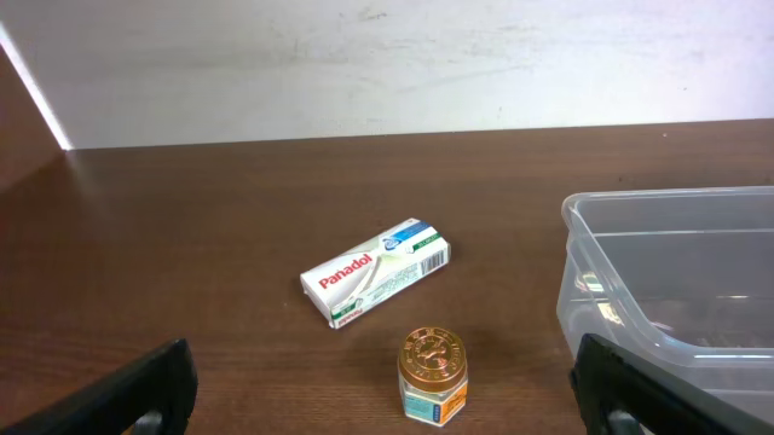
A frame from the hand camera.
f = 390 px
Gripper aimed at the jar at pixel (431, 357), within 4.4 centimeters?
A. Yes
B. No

B

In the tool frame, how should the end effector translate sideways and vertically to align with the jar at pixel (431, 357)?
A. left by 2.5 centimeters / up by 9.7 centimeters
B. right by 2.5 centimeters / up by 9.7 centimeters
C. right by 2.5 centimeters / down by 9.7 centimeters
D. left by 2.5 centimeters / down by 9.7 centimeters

C

